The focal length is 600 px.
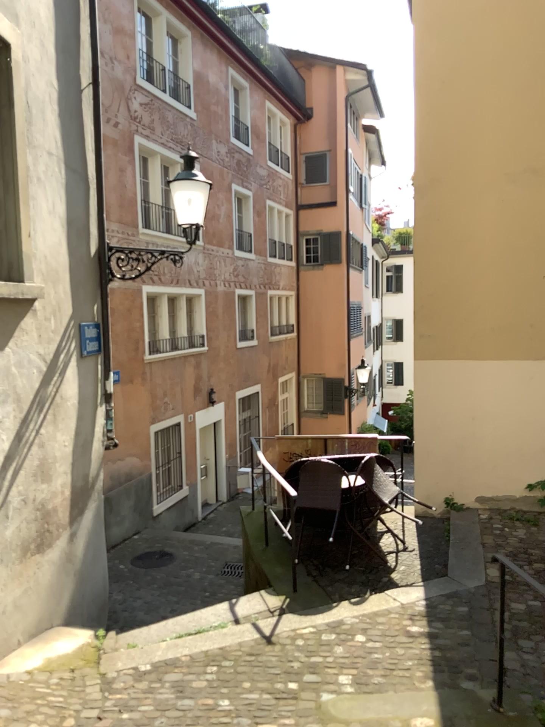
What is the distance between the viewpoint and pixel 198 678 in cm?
355

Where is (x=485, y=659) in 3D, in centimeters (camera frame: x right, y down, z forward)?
(132, 186, 373)

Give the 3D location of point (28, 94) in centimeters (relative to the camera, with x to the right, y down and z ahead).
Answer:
(-176, -192, 428)

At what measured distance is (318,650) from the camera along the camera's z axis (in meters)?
4.06

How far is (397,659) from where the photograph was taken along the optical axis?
12.5 ft

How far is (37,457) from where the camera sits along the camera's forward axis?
4535 millimetres

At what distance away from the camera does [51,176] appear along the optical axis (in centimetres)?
476

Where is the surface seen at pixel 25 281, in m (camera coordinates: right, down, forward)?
(-1.79, -0.58, 4.30)

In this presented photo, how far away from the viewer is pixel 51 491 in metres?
4.93

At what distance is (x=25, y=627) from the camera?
4363mm

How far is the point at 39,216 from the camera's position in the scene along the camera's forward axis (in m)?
4.51

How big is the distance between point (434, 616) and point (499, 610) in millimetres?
1396

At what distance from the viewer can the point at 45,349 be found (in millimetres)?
4680

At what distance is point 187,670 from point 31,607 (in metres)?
1.47
